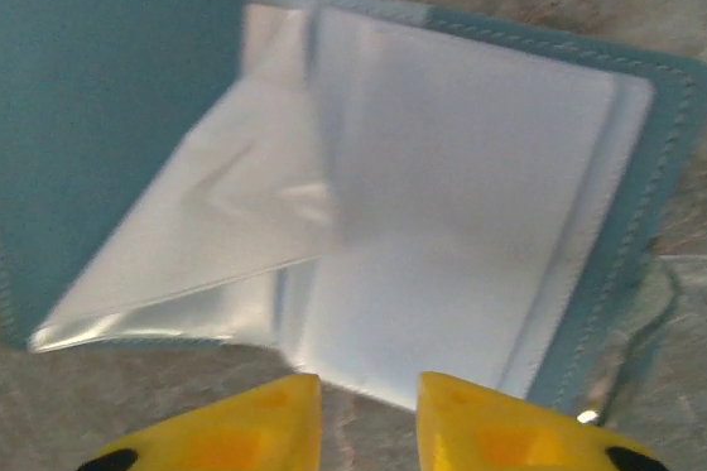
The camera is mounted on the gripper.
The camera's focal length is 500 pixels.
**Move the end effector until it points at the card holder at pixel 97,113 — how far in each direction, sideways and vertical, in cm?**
Go 7.1 centimetres to the left and 3.9 centimetres up.

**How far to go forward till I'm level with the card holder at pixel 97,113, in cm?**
Around 5.8 centimetres forward.

